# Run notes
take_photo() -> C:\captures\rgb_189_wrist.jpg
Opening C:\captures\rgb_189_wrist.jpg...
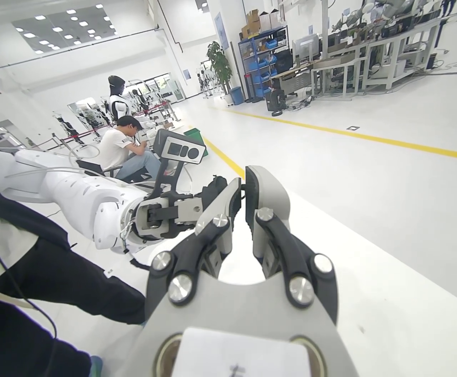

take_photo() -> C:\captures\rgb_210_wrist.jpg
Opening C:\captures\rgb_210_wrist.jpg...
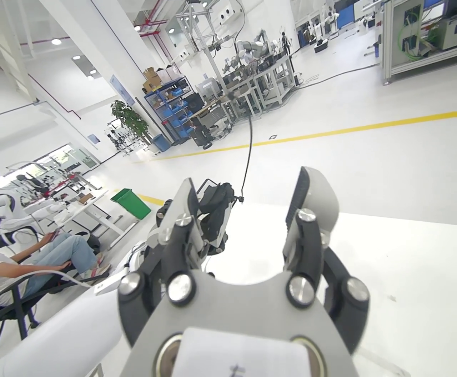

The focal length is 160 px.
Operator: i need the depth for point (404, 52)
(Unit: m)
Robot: 2.06 meters
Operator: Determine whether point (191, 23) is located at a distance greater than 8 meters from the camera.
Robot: nope
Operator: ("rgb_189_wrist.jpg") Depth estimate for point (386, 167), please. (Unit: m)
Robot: 1.51 meters
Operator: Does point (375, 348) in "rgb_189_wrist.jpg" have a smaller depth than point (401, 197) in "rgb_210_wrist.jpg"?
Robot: yep
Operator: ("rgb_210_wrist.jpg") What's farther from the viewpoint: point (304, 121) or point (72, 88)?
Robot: point (72, 88)
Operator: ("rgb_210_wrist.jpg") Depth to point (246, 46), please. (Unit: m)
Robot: 3.13 meters
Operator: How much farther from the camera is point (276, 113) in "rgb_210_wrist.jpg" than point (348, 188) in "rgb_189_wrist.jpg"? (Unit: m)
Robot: 2.05 meters
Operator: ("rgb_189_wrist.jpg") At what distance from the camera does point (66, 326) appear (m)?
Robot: 1.22 meters
